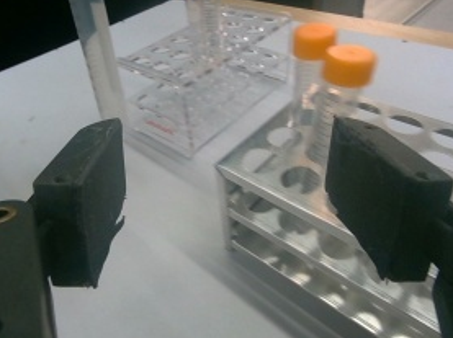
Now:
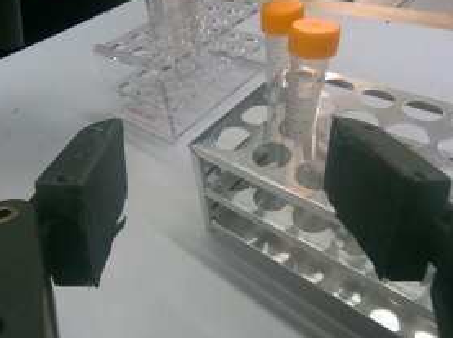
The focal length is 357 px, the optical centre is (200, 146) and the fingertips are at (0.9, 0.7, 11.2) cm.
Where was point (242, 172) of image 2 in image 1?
[262, 191]
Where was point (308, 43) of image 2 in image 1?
[343, 70]
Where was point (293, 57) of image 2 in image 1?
[326, 84]
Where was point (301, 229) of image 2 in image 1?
[326, 254]
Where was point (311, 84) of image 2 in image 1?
[341, 109]
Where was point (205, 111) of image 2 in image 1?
[223, 126]
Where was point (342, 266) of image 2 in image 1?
[363, 291]
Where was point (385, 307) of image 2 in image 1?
[405, 335]
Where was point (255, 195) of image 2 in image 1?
[281, 218]
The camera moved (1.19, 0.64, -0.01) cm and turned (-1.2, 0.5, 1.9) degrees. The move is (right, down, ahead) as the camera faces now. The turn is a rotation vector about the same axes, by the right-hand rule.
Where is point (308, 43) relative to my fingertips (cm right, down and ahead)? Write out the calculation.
Same point in image 1: (343, 70)
Lens distortion: small
With the camera's turn undone = (343, 70) rotated by (1.2, -0.5, -1.9) degrees = (337, 58)
Parallax in x = 337 − 308 = 29 px
Pixels from centre = 337 − 200 = 137 px
Depth = (focal length × move right − pixels from centre × move ahead) / parallax = (357 × 1.19 − 137 × (-0.01)) / 29 = (424.83 − (-1.37)) / 29 = 426.2 / 29 = 14.7 cm
Right of the camera = (x − centre x) × depth / focal length = (308 − 200) × 14.7 / 357 = 4.4 cm
Down from the camera = (y − centre y) × depth / focal length = (43 − 146) × 14.7 / 357 = -4.2 cm
From the fingertips = (right, down, depth) − fingertips = (4.4, -4.2, 14.7) − (0.9, 0.7, 11.2) = (3.5, -4.9, 3.5) cm
Would closing now pinch that exact spot? no
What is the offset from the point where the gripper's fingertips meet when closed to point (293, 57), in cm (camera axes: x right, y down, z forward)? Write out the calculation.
Same point in image 1: (326, 84)
Lens distortion: small
With the camera's turn undone = (326, 84) rotated by (1.2, -0.5, -1.9) degrees = (321, 72)
Parallax in x = 321 − 293 = 28 px
Pixels from centre = 321 − 200 = 121 px
Depth = (focal length × move right − pixels from centre × move ahead) / parallax = (357 × 1.19 − 121 × (-0.01)) / 28 = (424.83 − (-1.21)) / 28 = 426.04 / 28 = 15.2 cm
Right of the camera = (x − centre x) × depth / focal length = (293 − 200) × 15.2 / 357 = 4.0 cm
Down from the camera = (y − centre y) × depth / focal length = (57 − 146) × 15.2 / 357 = -3.8 cm
From the fingertips = (right, down, depth) − fingertips = (4.0, -3.8, 15.2) − (0.9, 0.7, 11.2) = (3.1, -4.5, 4.0) cm
Would closing now pinch that exact spot? no
